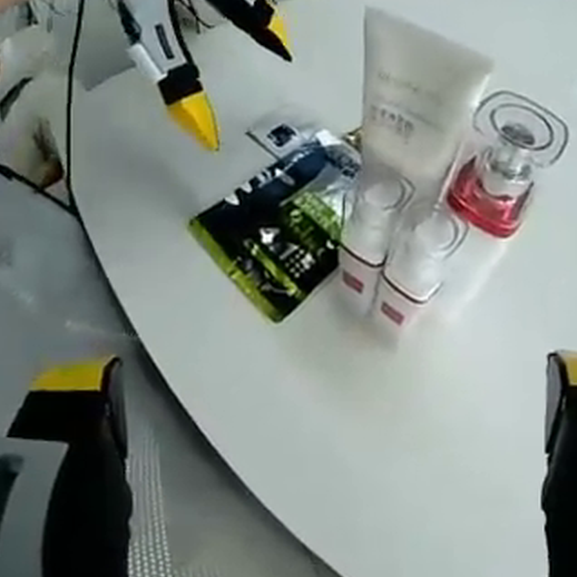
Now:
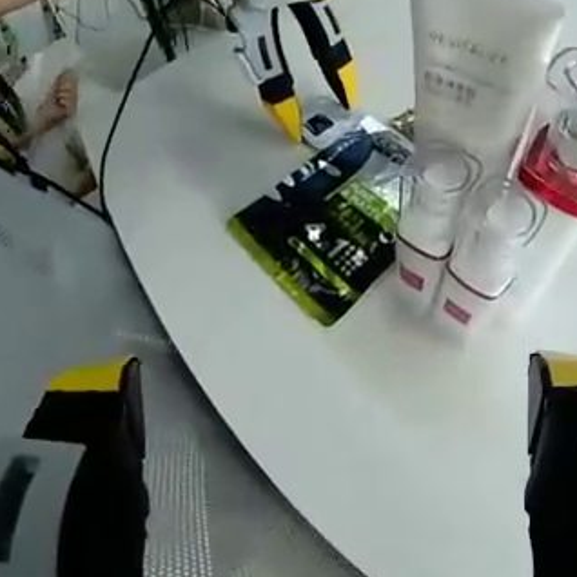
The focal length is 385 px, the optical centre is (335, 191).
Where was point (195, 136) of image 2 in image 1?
[160, 138]
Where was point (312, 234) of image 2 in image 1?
[266, 238]
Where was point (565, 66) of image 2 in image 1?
[492, 109]
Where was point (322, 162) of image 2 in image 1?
[278, 171]
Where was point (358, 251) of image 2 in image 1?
[307, 255]
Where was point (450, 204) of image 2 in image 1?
[386, 219]
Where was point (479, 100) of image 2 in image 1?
[416, 133]
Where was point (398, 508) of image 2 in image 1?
[339, 490]
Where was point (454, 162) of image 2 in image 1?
[391, 183]
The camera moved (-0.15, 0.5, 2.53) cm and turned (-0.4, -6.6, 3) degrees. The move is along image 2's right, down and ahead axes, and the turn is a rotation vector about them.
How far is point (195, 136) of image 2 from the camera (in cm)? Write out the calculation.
In image 1: (160, 138)
Lens distortion: too large to triangulate
Estimated depth ≈ 36.2 cm
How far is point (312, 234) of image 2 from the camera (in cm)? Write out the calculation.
In image 1: (266, 238)
Lens distortion: small
Corrected for the turn = (266, 238) rotated by (0.4, 6.6, -3) degrees = (313, 237)
Shift in y = 237 − 234 = 3 px, too small to triangulate
Estimated depth ≈ 27.2 cm
